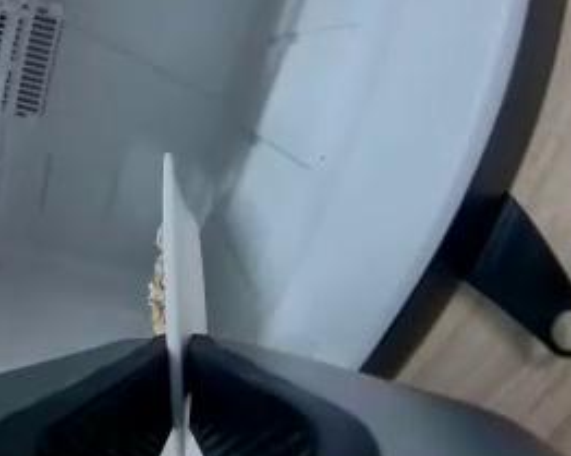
The camera sees pixel (369, 241) at a depth of 4 inches.
The depth of pixel (229, 22) is 9 inches.
Pixel (81, 214) lies at roughly 10 inches from the camera.
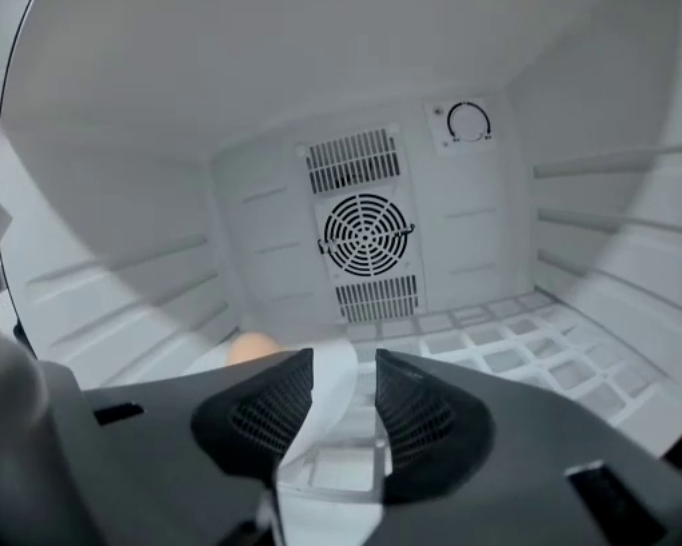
The camera sees the fan grille @ (367, 235) at a depth of 7 inches.
The depth of pixel (479, 216) is 7 inches.
Pixel (509, 216) lies at roughly 6 inches from the camera.
